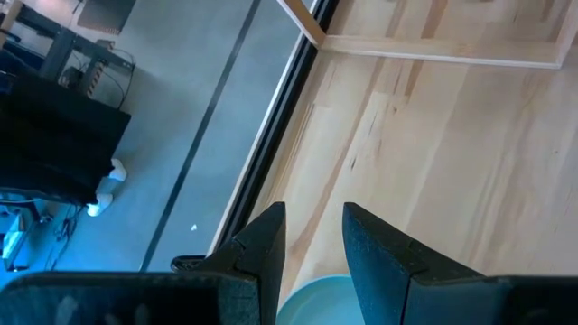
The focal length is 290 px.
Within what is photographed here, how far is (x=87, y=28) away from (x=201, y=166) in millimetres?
3119

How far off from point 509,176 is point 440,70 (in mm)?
124

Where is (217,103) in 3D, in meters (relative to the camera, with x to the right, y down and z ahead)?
(-0.459, -0.382, 1.820)

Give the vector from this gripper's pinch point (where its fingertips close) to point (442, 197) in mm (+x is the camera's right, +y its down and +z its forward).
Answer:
(130, 11, 160)

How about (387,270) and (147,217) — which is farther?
(147,217)

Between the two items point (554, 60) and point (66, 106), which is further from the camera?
point (66, 106)

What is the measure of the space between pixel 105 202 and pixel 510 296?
2.598 m

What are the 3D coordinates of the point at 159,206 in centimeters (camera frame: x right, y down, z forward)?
(-83.8, 26.5, 185.8)

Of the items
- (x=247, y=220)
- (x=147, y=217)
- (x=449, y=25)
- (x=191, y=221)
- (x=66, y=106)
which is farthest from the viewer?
(x=66, y=106)

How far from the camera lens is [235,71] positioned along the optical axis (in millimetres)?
1808

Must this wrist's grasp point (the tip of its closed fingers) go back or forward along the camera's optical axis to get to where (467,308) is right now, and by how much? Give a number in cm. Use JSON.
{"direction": "back", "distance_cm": 6.5}

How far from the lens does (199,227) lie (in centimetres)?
162.3

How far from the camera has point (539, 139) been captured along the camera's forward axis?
241 millimetres

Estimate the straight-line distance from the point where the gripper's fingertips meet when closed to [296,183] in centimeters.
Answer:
24.8

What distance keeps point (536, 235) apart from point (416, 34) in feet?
0.750

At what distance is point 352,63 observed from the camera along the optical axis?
1.177 feet

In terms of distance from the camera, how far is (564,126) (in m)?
0.235

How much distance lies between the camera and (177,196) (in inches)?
70.42

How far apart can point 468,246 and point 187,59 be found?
2274mm

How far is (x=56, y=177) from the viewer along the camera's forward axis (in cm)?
205.5

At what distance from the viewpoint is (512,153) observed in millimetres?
249

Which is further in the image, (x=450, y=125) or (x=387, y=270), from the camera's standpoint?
(x=450, y=125)

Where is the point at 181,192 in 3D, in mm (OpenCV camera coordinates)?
(-662, 170, 1773)

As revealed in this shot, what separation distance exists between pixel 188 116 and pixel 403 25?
1.809m

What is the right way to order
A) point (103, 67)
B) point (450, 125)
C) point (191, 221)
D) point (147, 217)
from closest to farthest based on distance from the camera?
point (450, 125), point (191, 221), point (147, 217), point (103, 67)

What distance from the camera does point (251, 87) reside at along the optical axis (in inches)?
66.46

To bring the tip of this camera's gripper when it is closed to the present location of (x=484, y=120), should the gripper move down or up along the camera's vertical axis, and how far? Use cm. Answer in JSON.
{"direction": "up", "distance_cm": 6.0}
